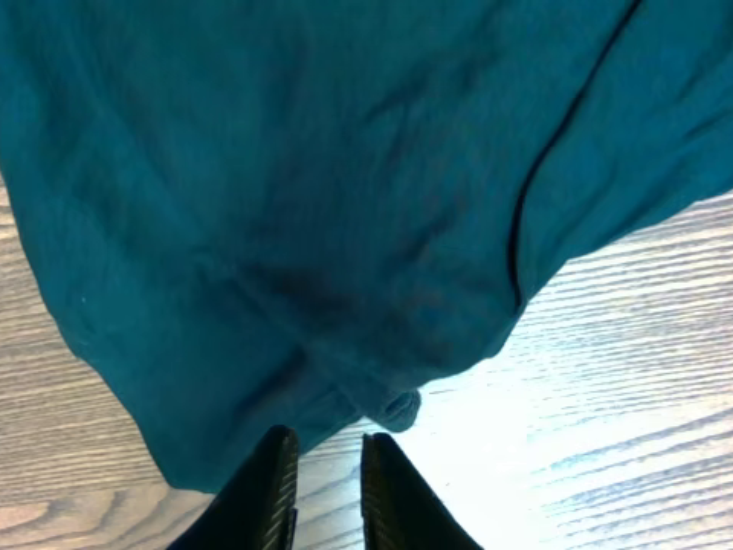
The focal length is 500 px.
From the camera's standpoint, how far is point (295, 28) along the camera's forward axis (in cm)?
19.4

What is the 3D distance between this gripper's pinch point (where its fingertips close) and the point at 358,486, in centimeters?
16.9

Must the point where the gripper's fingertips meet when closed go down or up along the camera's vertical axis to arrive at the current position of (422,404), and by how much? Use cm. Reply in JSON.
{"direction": "down", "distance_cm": 2.7}

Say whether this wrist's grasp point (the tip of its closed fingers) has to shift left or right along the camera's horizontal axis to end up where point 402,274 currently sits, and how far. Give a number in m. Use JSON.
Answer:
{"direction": "right", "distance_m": 0.022}

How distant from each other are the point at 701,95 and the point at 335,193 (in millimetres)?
146

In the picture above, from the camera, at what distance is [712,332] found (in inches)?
8.87

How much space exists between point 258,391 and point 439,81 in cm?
15.6

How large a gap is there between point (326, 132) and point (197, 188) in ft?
0.194

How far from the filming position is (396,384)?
227 millimetres

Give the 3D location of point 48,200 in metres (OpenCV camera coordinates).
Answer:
(-0.138, -0.032, 0.206)

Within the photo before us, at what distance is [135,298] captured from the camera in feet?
0.711

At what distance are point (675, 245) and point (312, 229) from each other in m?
0.153

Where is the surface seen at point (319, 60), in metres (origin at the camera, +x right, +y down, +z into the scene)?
(-0.019, -0.086, 0.197)

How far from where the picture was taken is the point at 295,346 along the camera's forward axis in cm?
22.3

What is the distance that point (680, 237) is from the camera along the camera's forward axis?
21.5 cm

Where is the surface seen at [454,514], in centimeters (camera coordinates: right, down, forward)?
(4.4, 12.0, 25.1)

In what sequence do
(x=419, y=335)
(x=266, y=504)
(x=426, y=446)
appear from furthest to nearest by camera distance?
(x=426, y=446) → (x=419, y=335) → (x=266, y=504)

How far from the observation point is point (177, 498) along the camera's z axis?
25.1 centimetres

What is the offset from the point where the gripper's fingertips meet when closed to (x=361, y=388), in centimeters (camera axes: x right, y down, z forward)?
(0.5, 1.8, 13.2)

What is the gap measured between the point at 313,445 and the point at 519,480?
0.102m

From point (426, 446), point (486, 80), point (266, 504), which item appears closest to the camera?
point (266, 504)

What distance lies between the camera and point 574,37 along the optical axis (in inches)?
7.63

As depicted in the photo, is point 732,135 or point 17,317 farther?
point 17,317

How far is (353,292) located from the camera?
21.8cm

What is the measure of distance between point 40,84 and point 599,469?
0.305m

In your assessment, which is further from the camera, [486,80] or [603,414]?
[603,414]

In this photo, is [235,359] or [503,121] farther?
[235,359]
